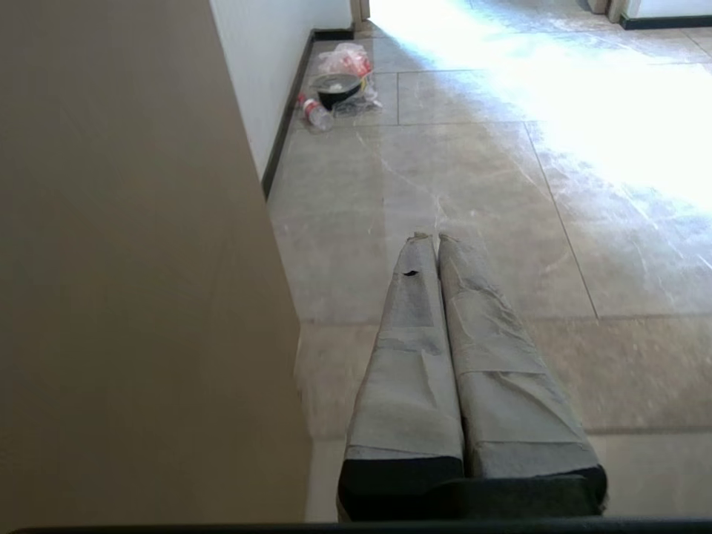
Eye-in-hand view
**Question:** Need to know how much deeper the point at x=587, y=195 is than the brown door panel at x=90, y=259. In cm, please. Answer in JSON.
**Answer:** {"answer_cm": 97.8}

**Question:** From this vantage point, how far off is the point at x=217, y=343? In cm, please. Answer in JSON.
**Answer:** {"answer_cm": 44.1}

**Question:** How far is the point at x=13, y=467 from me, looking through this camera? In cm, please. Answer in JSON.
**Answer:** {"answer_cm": 21.1}

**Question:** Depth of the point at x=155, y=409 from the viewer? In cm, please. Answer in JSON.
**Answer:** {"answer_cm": 32.6}

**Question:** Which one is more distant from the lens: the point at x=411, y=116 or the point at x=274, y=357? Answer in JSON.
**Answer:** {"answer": "point at x=411, y=116"}

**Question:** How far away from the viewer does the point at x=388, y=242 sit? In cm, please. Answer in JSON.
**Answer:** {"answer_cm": 117.5}

